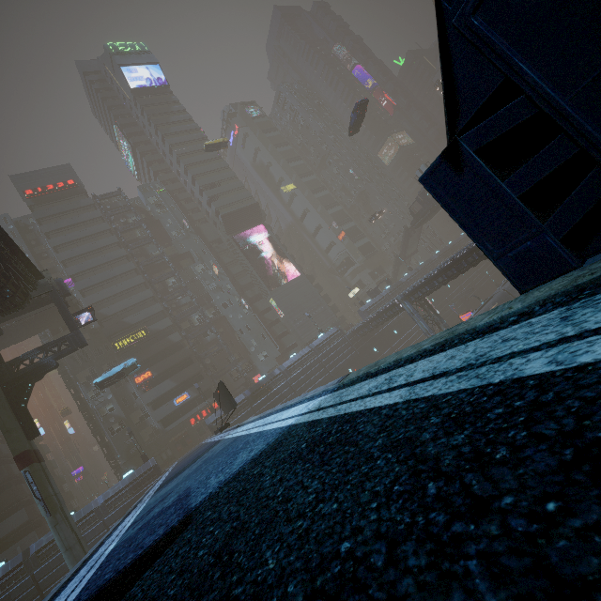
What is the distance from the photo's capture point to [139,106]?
65.5 m

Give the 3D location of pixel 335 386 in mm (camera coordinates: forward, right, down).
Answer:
(4336, 508, 1240)

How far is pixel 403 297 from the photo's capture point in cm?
3709

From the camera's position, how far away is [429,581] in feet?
2.24

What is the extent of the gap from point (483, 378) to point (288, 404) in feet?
17.7

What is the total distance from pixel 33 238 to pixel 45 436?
4414 cm

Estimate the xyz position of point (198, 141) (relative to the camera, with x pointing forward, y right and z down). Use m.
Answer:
(66.31, -22.48, -35.12)

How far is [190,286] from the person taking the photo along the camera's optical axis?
56.5m

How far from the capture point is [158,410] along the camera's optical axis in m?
43.8

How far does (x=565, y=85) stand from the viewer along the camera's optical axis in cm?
158

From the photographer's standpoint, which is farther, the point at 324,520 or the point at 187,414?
the point at 187,414

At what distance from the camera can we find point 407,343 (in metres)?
51.1

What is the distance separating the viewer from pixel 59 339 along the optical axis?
83.4 ft

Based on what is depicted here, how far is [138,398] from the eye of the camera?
152 ft

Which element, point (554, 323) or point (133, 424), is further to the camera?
point (133, 424)

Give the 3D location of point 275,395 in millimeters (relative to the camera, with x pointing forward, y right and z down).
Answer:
(40469, -3351, 12836)

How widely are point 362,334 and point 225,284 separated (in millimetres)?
28367

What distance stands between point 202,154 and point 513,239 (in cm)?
7371

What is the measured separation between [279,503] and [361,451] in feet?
1.90

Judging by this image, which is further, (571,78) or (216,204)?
(216,204)

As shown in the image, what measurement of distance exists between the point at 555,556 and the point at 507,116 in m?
2.18

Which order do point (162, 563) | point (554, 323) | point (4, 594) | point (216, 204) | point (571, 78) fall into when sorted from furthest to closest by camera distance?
point (216, 204) > point (4, 594) > point (162, 563) > point (571, 78) > point (554, 323)

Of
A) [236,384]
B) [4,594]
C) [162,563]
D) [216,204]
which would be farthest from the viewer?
[216,204]
